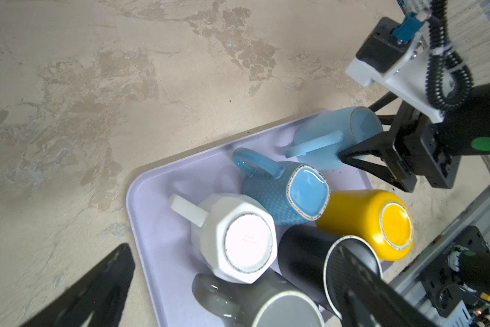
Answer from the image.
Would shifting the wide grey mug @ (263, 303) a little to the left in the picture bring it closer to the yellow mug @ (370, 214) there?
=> no
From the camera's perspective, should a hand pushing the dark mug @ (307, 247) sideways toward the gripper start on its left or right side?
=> right
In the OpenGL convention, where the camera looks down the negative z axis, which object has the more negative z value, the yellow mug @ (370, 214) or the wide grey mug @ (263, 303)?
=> the yellow mug
